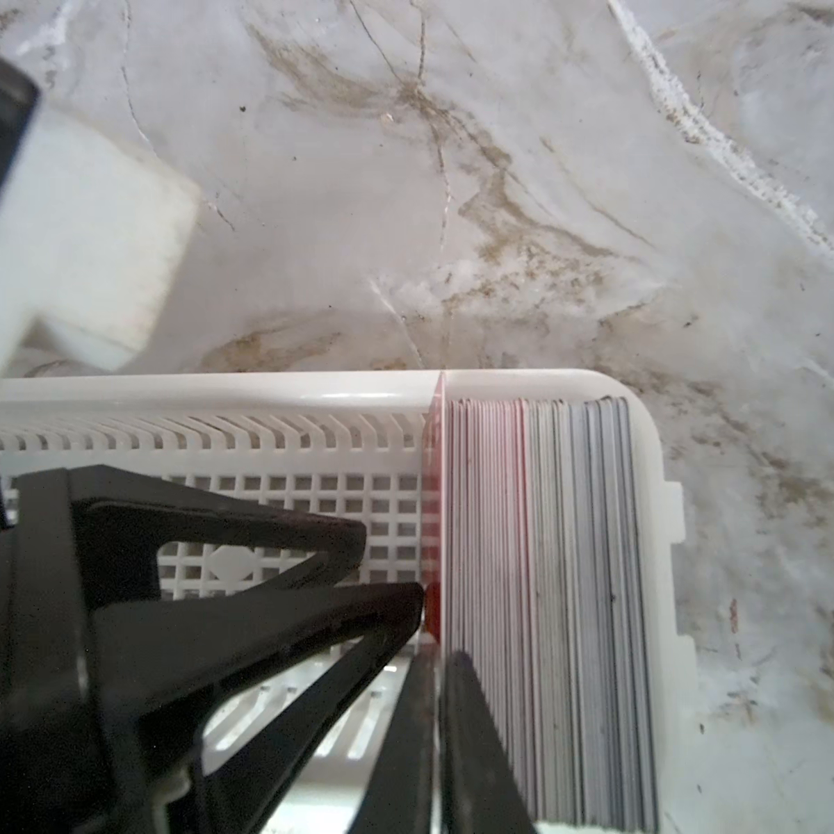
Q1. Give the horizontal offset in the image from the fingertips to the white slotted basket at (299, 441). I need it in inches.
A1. Left 2.1 in.

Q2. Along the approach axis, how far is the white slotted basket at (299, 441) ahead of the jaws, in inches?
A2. About 3.4 in.

